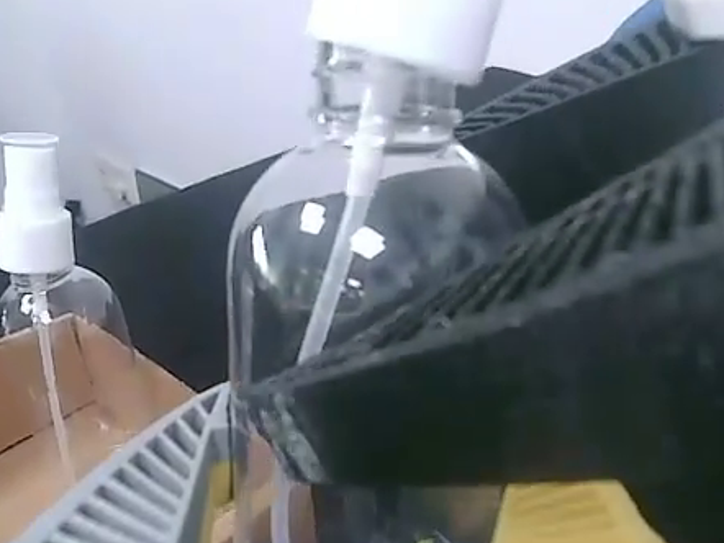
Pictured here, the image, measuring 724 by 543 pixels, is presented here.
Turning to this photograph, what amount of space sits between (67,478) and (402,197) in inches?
9.88

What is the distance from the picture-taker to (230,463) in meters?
0.119

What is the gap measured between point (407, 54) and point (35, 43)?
1408mm

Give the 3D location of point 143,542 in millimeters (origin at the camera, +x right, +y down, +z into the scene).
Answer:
(-28, 35, 96)

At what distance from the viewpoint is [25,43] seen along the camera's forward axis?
1.330 meters

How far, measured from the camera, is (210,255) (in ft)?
1.612

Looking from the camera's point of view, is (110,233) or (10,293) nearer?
(10,293)

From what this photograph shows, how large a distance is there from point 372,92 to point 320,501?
59 millimetres

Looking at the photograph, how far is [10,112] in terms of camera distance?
145.4 centimetres

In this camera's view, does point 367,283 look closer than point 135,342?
Yes

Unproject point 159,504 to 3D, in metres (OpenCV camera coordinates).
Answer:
(-0.028, 0.032, 0.102)

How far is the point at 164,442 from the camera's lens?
0.115 m

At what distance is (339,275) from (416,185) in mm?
17

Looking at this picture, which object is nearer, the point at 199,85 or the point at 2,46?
the point at 199,85

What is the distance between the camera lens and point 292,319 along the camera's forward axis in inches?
4.17

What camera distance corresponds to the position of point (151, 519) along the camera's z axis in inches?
3.91

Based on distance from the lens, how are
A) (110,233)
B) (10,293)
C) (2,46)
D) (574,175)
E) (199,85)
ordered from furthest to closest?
(2,46)
(199,85)
(110,233)
(10,293)
(574,175)

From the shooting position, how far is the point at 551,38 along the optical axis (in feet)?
2.446

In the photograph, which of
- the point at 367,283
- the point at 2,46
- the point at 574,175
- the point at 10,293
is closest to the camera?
the point at 367,283

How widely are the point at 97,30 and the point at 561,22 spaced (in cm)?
78.9

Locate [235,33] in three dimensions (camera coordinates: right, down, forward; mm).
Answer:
(-175, -328, 1016)

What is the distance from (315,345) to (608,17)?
69.1 centimetres

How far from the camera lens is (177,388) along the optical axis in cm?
28.1
